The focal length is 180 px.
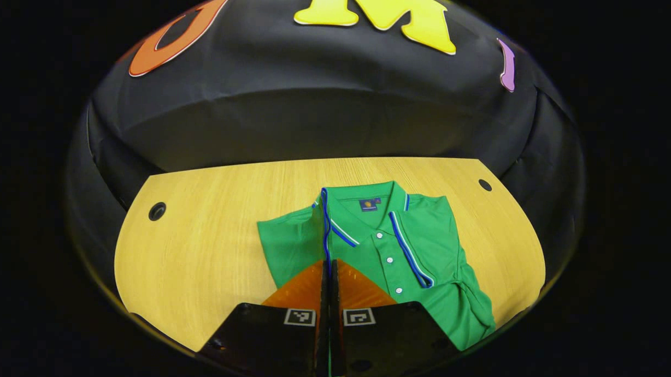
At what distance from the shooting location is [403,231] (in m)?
0.241

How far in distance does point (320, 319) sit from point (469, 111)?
563mm

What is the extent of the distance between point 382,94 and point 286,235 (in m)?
0.328

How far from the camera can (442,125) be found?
359 mm

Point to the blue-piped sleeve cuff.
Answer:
(325, 220)

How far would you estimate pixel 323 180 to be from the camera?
1.073ft

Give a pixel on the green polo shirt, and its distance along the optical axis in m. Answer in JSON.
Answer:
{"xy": [422, 248], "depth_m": 0.216}

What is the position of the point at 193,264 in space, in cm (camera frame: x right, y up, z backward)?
(-21.0, -12.8, -17.1)

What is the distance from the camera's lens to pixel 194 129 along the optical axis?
24.3 cm

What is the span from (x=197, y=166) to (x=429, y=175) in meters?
0.543

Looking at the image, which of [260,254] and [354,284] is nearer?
[354,284]

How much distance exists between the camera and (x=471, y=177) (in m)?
0.379

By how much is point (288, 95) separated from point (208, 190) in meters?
0.254

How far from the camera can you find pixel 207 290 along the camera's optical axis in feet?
0.475

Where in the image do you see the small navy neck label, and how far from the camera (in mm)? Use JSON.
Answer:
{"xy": [368, 203], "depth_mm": 289}

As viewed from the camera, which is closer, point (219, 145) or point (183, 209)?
point (183, 209)

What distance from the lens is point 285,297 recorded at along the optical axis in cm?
8.1

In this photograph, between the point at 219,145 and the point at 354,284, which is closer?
the point at 354,284

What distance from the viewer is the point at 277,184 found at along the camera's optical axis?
12.17 inches

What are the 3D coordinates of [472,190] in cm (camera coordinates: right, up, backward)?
(33.7, -0.5, -33.4)
